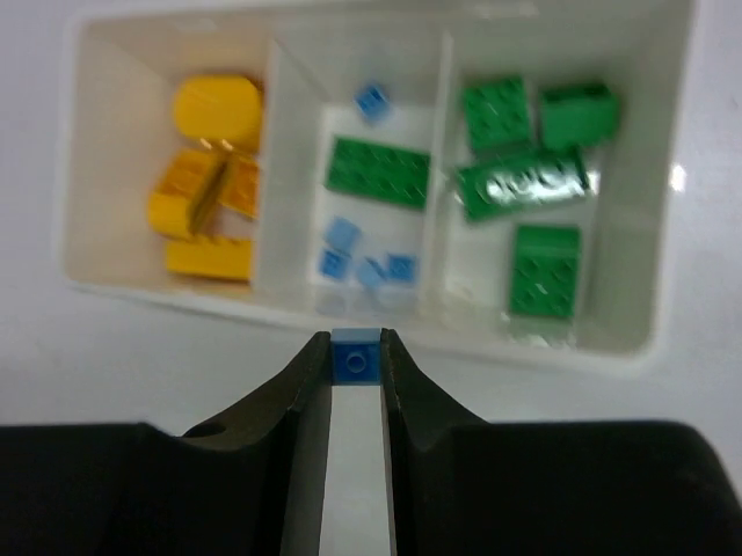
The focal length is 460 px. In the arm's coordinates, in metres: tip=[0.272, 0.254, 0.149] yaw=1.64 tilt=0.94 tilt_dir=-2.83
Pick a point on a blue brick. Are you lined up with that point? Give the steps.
Blue brick: at (356, 346)
Where the gripper would land if it went straight down: (357, 340)
Gap right in the image ≈ 0.005 m
Gap up in the image ≈ 0.000 m
Image right, in the arm's axes = (cos(yaw), sin(yaw)) = (cos(1.64), sin(1.64)) = (-0.069, 0.998)
Image up, in the arm's axes = (-sin(yaw), cos(yaw)) = (-0.998, -0.069)
Move = gap right · image right + gap up · image up = 0.005 · (-0.069, 0.998) + 0.000 · (-0.998, -0.069) = (0.000, 0.005) m
Target = tip + move = (0.272, 0.254) + (0.000, 0.005) = (0.272, 0.259) m
Length of the move = √(0.000² + 0.005²) = 0.005 m
Lined up (within 0.02 m)? 0.005 < 0.02, so yes
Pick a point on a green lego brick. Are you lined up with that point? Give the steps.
Green lego brick: at (547, 249)
Where the gripper would land if it went straight down: (357, 340)
Gap right in the image ≈ 0.064 m
Gap up in the image ≈ 0.036 m
Image right, in the arm's axes = (cos(yaw), sin(yaw)) = (cos(1.64), sin(1.64)) = (-0.069, 0.998)
Image up, in the arm's axes = (-sin(yaw), cos(yaw)) = (-0.998, -0.069)
Move = gap right · image right + gap up · image up = 0.064 · (-0.069, 0.998) + 0.036 · (-0.998, -0.069) = (-0.040, 0.061) m
Target = tip + move = (0.272, 0.254) + (-0.040, 0.061) = (0.232, 0.315) m
Length of the move = √((-0.040)² + 0.061²) = 0.073 m
Lined up (within 0.02 m)? 0.073 ≥ 0.02, so no
